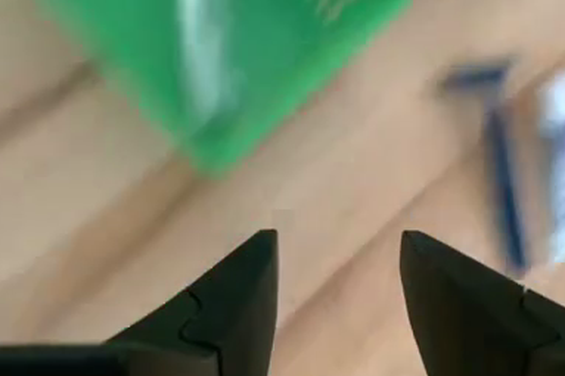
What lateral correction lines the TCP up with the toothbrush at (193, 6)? left 5.9 centimetres
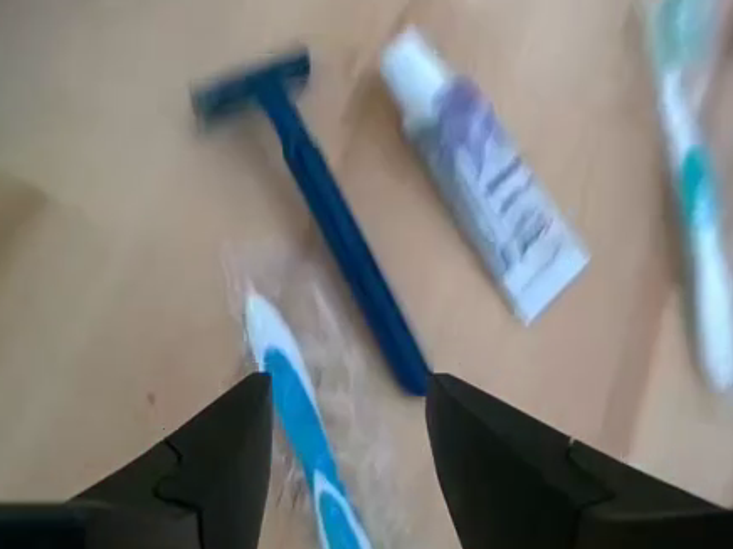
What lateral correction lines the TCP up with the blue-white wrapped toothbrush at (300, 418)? left 1.1 centimetres
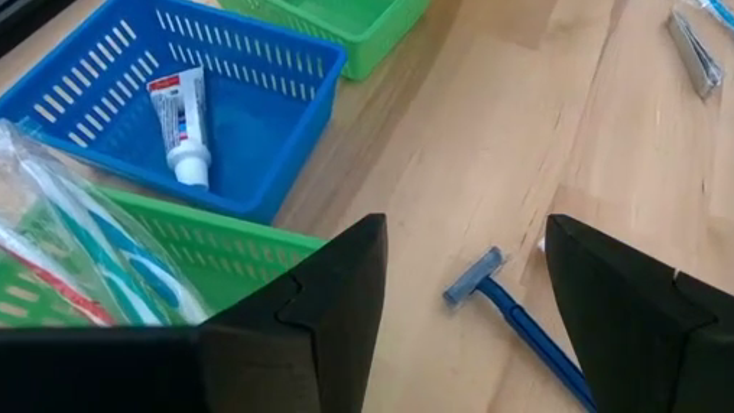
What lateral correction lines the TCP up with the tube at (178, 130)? left 15.9 centimetres
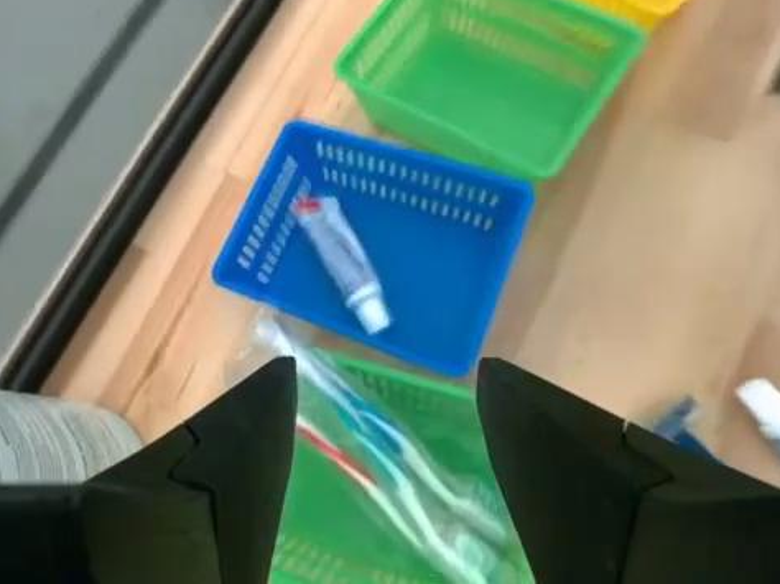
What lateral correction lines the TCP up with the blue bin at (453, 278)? right 5.9 centimetres
